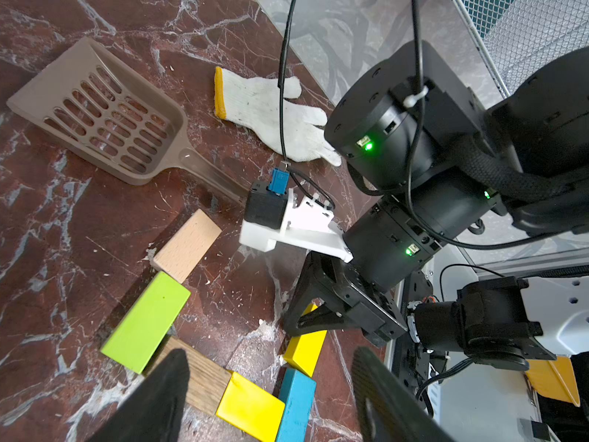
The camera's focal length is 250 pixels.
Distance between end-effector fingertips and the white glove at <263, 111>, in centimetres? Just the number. 29.7
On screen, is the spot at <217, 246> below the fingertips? no
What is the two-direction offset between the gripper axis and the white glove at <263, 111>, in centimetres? left by 0.8, up by 6.0
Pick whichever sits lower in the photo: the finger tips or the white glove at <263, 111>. the finger tips
